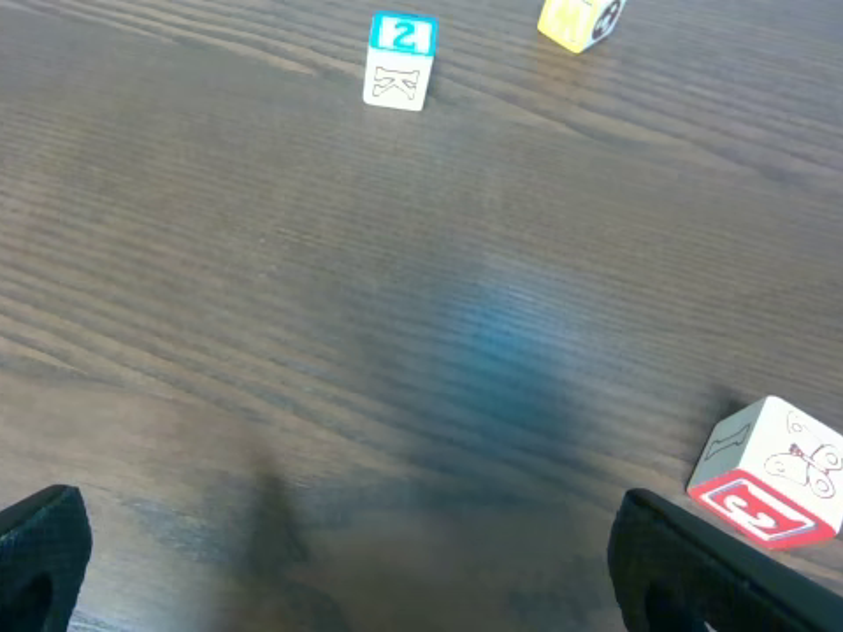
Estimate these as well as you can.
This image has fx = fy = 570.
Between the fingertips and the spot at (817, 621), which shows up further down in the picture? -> the spot at (817, 621)
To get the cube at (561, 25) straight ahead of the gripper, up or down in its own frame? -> up
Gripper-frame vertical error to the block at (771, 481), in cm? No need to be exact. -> down: 4
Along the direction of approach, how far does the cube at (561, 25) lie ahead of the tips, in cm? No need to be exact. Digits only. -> 27
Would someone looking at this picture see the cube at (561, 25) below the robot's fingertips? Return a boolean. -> false
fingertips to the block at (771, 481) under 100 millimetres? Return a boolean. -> false
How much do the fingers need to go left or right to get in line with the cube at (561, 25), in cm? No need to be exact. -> right: 12
